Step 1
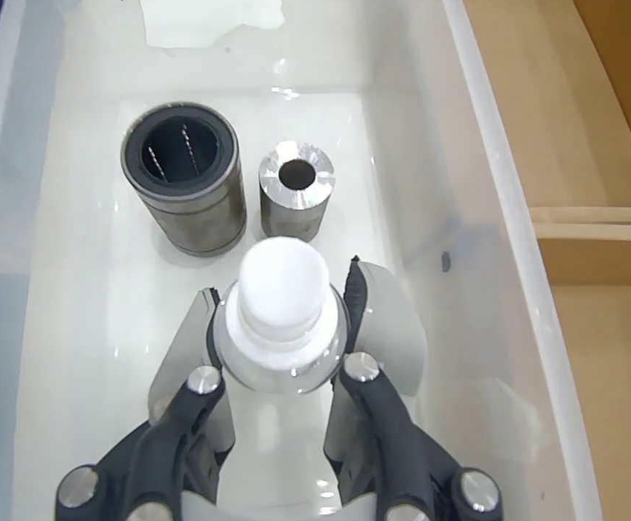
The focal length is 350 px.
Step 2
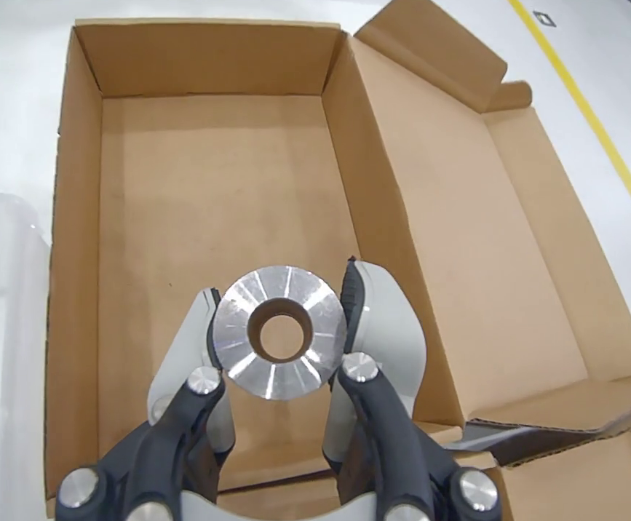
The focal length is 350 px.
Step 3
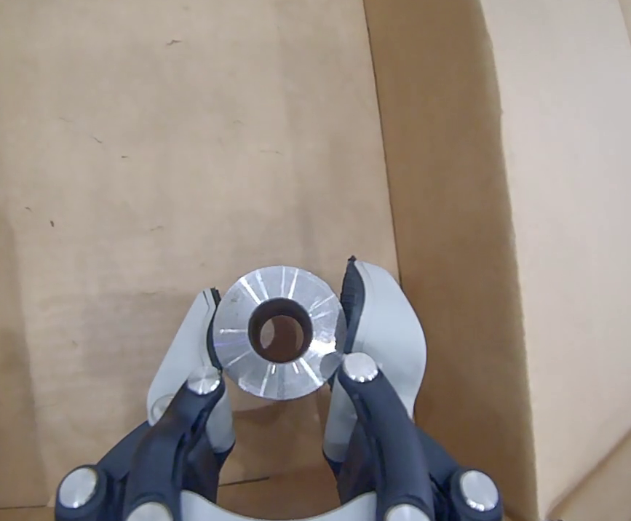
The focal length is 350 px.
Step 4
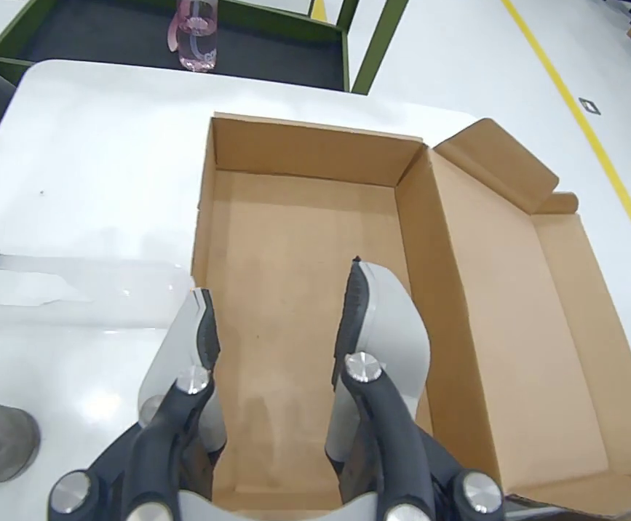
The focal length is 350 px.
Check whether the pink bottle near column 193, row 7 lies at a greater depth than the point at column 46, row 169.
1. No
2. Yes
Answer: 2. Yes
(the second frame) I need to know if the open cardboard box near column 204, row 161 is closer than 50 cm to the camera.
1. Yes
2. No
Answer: 1. Yes
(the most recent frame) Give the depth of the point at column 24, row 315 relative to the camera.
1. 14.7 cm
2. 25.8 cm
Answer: 2. 25.8 cm
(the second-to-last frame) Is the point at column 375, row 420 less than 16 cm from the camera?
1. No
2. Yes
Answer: 2. Yes
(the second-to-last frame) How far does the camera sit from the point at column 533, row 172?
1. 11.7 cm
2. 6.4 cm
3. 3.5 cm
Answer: 1. 11.7 cm
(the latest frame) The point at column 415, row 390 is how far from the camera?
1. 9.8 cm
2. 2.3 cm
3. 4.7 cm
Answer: 1. 9.8 cm
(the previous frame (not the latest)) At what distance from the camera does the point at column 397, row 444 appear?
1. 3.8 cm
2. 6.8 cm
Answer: 2. 6.8 cm
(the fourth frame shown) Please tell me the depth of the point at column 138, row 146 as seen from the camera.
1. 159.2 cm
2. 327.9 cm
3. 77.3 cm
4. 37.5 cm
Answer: 4. 37.5 cm
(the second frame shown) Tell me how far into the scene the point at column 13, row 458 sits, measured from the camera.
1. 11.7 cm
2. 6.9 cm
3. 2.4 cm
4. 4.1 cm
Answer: 1. 11.7 cm
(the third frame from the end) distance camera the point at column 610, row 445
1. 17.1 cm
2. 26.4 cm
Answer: 2. 26.4 cm
